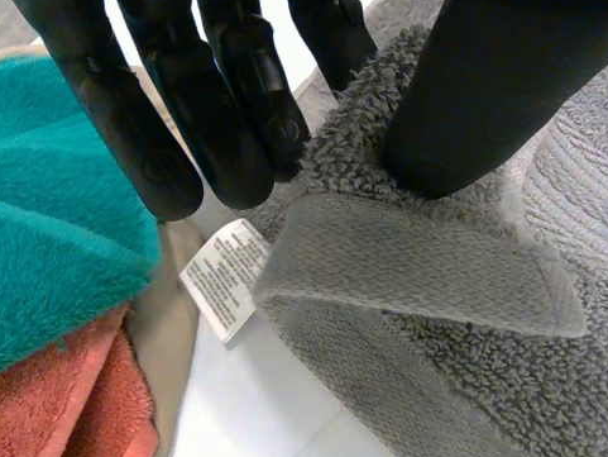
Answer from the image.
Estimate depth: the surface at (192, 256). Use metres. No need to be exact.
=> 0.24 metres
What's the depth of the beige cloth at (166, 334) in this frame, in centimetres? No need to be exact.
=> 22 centimetres
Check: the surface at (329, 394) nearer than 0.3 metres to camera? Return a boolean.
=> True
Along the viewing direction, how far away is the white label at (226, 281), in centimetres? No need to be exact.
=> 23 centimetres
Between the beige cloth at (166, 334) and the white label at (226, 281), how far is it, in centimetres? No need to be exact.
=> 4 centimetres
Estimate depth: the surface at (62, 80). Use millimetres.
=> 280 millimetres
